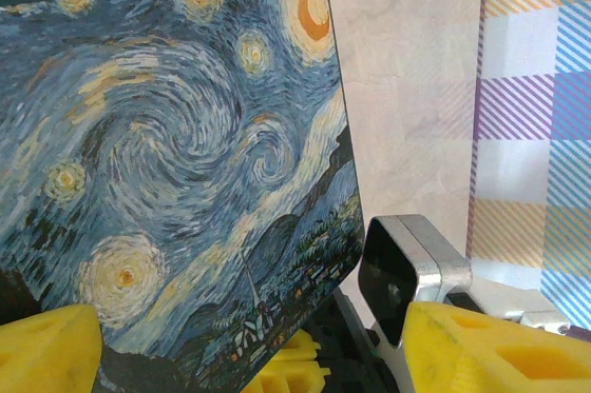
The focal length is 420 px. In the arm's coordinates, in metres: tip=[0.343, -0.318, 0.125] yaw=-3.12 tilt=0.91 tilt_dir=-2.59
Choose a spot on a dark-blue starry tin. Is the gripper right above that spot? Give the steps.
Dark-blue starry tin: pixel (148, 157)
Spot straight below the gripper: (174, 297)
Offset right in the image: about -0.008 m
Offset up in the image: about 0.037 m
Image right, in the arm's axes = (cos(yaw), sin(yaw)) = (cos(-3.12), sin(-3.12)) = (-1.000, -0.022)
Image up, in the arm's axes = (-sin(yaw), cos(yaw)) = (0.022, -1.000)
Move = offset right * image right + offset up * image up = -0.008 * (-1.000, -0.022) + 0.037 * (0.022, -1.000) = (0.009, -0.037) m
New position = tip + move = (0.343, -0.318) + (0.009, -0.037) = (0.352, -0.355) m
Distance to move = sqrt(0.009^2 + (-0.037)^2) = 0.038 m
Lined up (within 0.02 m)? 0.038 >= 0.02, so no
